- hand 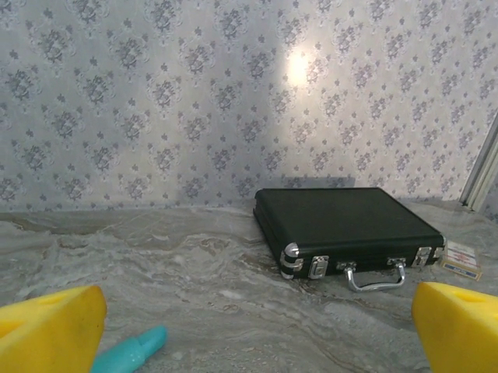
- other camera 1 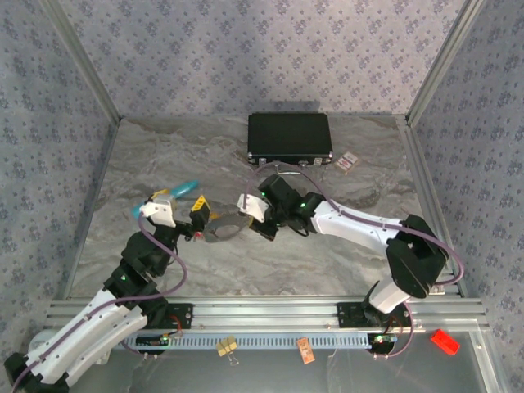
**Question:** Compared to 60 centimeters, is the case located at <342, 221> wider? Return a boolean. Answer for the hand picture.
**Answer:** false

